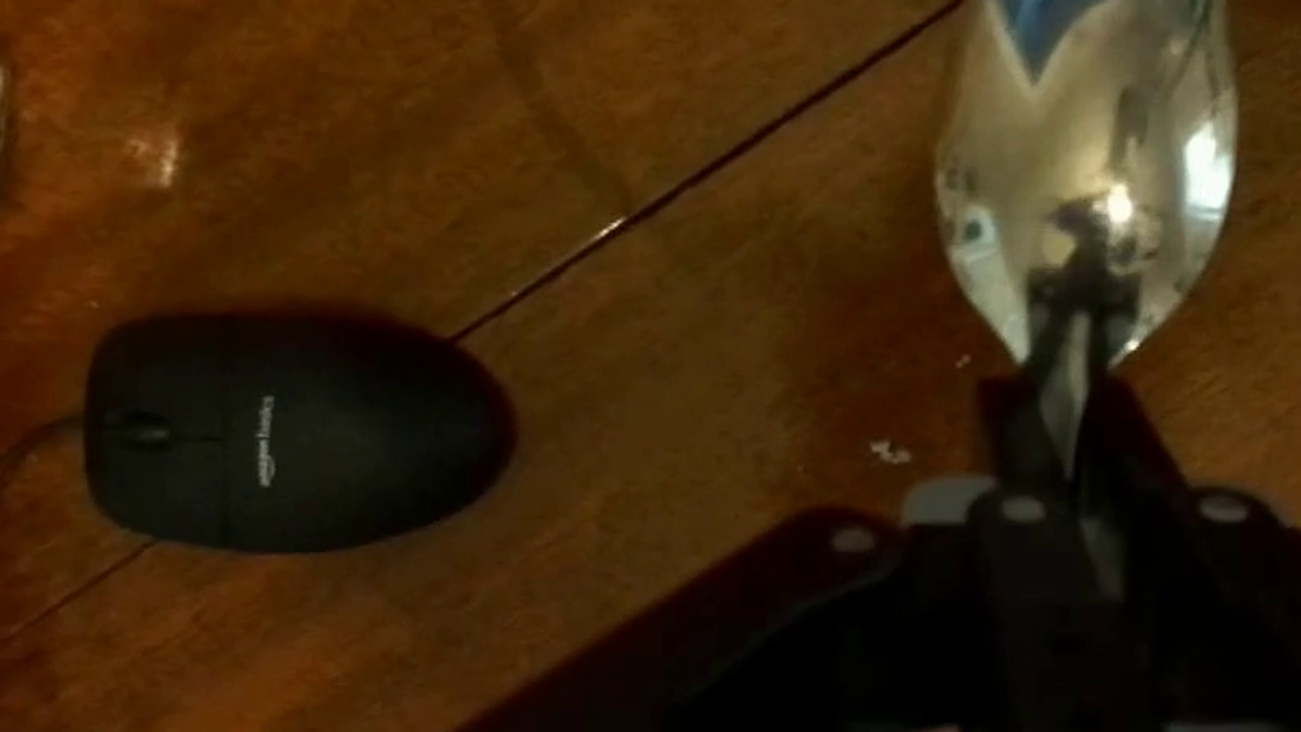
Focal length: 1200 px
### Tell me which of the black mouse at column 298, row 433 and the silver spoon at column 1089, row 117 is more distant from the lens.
black mouse

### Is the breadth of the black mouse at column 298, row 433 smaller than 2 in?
No

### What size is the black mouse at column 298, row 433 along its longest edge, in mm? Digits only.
106

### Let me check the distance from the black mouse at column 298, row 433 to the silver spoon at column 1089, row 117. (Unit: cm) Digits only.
21.9

